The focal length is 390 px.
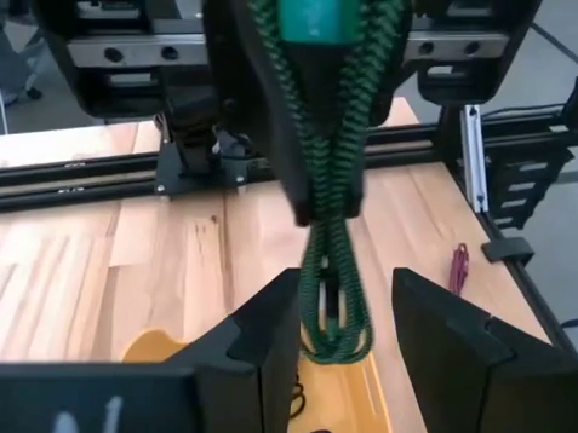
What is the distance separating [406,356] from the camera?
93 mm

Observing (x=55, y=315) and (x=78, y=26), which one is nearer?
(x=78, y=26)

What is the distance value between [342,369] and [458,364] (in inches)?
13.34

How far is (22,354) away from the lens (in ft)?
1.37

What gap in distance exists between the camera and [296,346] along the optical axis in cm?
9.4

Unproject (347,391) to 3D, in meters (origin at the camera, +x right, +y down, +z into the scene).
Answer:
(0.055, 0.166, 0.366)

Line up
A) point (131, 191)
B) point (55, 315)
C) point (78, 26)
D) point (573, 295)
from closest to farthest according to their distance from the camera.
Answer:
point (78, 26) → point (55, 315) → point (131, 191) → point (573, 295)

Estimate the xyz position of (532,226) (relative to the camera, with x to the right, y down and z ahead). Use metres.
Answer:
(1.017, 0.043, 1.567)

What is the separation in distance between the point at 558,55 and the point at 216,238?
2.95m

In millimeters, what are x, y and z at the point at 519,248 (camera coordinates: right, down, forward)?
(285, 40, 466)

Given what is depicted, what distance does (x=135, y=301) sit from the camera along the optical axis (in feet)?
1.49

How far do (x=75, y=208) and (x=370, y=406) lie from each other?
466 mm

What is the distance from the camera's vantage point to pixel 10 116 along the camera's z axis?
2154 mm

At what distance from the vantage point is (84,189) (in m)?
0.57

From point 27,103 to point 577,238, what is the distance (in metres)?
2.79

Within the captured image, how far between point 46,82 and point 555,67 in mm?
3110

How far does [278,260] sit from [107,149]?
0.34 meters

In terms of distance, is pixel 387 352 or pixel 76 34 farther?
pixel 387 352

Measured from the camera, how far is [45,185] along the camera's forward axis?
0.58m

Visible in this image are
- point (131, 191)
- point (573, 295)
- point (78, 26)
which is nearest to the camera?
point (78, 26)

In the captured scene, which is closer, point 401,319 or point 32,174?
point 401,319

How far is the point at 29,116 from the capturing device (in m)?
2.14

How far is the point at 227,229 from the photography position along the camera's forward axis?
52.1 cm
